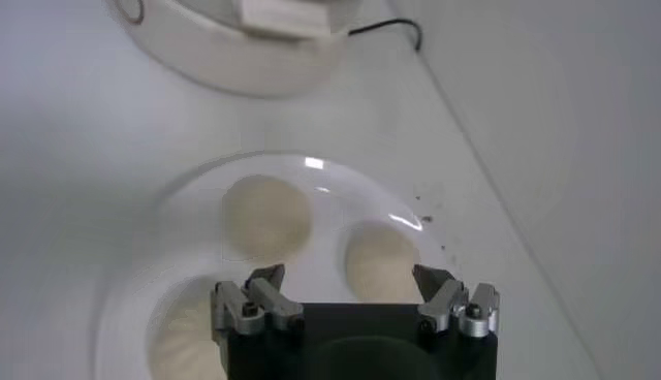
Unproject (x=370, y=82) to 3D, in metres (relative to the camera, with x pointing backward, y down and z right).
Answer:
(-0.457, -0.148, 0.049)

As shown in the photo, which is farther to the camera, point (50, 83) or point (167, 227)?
point (50, 83)

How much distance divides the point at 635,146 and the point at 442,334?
0.347m

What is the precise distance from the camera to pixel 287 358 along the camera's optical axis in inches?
5.08

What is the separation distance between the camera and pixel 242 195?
31.8 cm

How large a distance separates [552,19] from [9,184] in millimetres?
587

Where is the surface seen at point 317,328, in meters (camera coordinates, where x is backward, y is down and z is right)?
(-0.147, 0.060, -0.007)

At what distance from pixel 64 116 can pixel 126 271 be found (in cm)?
16.3

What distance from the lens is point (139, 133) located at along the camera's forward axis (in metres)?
0.321

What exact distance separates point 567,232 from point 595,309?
0.092 meters

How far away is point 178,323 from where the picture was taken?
0.864 feet

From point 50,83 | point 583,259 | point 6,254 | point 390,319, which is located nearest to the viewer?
point 390,319

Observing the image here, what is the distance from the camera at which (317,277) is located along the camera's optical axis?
0.320 m

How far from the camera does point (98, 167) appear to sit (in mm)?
296

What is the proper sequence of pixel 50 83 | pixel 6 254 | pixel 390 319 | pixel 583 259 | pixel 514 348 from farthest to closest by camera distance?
pixel 583 259 > pixel 514 348 > pixel 50 83 > pixel 6 254 > pixel 390 319

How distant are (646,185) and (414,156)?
235mm

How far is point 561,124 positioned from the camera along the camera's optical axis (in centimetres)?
41.4

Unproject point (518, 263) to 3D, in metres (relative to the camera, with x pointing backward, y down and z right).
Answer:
(-0.415, 0.089, 0.228)

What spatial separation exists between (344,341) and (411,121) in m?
0.366

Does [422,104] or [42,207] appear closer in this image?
[42,207]

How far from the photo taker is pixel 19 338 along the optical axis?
23.4 centimetres

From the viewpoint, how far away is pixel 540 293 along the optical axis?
408 millimetres

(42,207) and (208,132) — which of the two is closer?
(42,207)
